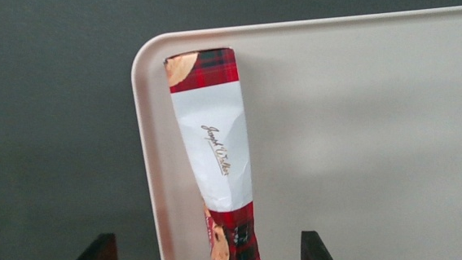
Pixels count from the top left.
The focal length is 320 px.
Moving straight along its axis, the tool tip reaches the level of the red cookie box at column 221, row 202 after 25 mm.
